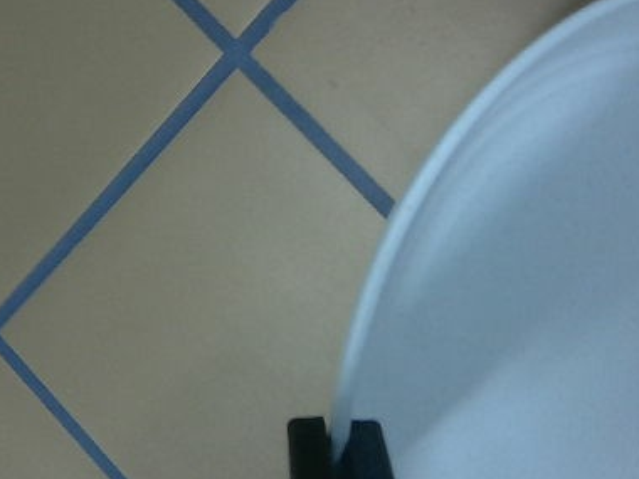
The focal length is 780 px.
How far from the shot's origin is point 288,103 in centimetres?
39.2

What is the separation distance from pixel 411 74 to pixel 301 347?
154 mm

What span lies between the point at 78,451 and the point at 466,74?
1.046ft

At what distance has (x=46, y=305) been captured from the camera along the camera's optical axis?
45.8cm

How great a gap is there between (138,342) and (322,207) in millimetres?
137

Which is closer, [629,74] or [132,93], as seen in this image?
[629,74]

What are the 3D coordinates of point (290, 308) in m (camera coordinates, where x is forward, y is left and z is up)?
(0.418, 0.016, -0.037)

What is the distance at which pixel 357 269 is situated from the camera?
1.324 ft

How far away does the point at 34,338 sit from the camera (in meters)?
0.466

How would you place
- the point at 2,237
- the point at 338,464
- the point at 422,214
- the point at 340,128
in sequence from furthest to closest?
the point at 2,237 → the point at 340,128 → the point at 422,214 → the point at 338,464

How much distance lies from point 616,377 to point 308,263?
0.200 m

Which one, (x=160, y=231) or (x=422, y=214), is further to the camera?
(x=160, y=231)

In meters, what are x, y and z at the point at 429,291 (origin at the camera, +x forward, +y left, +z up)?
(0.193, -0.027, -0.013)

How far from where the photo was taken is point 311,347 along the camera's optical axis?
1.379 feet

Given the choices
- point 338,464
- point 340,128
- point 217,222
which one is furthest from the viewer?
point 217,222

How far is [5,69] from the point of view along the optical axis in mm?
427

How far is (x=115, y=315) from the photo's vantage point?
447 mm

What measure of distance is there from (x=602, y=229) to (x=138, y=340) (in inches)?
11.84

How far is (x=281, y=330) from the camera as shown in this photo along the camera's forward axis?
422mm

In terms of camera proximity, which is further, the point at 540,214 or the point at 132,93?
the point at 132,93

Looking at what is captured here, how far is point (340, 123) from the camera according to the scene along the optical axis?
1.272ft

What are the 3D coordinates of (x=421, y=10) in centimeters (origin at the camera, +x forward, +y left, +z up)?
(36.5, -4.8, 10.8)

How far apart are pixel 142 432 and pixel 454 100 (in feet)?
0.861
